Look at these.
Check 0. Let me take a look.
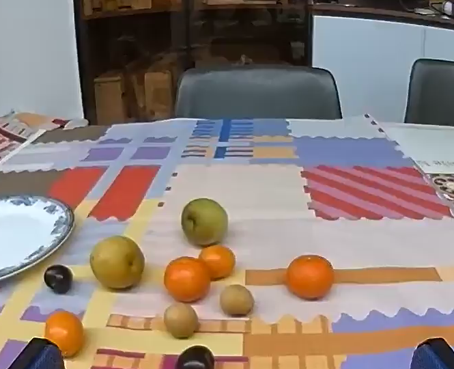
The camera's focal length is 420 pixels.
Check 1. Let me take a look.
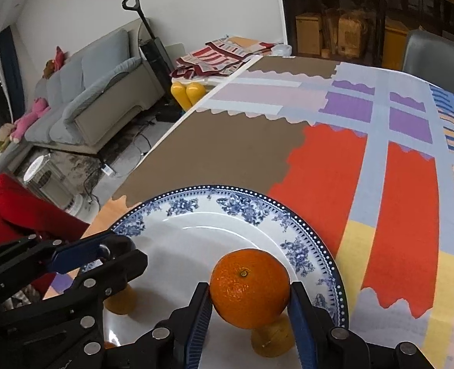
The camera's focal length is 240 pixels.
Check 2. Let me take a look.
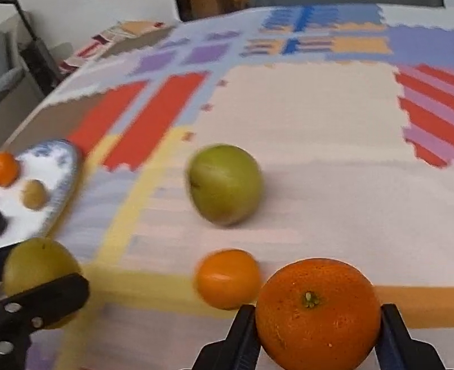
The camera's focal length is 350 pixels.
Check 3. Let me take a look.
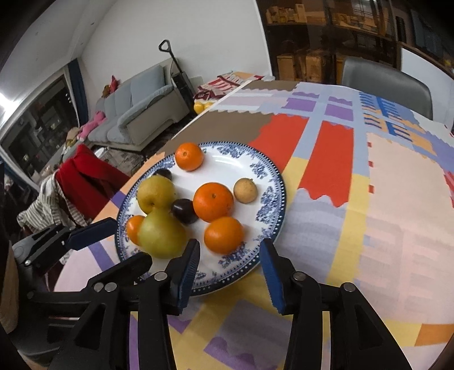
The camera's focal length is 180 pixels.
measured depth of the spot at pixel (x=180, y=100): 177.5 centimeters
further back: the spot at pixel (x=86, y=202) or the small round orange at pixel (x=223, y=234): The spot at pixel (x=86, y=202)
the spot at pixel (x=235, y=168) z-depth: 22.6 centimeters
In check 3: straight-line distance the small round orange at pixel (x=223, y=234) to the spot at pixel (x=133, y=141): 176.7 centimeters
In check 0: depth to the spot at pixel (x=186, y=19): 141.3 centimeters
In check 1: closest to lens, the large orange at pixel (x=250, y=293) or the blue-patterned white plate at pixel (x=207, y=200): The large orange
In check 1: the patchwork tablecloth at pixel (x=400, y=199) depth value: 17.0 centimeters
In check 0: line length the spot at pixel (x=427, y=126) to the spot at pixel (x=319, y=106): 25.0 centimeters
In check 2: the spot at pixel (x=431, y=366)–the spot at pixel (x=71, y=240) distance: 26.5 centimeters
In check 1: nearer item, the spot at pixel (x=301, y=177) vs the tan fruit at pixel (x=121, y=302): The tan fruit at pixel (x=121, y=302)
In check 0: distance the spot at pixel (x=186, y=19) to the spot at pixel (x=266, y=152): 90.6 centimeters
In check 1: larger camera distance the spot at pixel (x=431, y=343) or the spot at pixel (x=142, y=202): The spot at pixel (x=142, y=202)
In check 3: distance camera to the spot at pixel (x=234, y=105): 37.8 centimeters
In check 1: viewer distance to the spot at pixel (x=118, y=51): 160.6 centimeters
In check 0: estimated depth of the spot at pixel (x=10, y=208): 52.2 centimeters
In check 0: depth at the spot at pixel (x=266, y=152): 71.0 centimeters
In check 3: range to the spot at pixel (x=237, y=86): 113.0 centimeters
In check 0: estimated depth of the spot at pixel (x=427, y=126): 85.6 centimeters
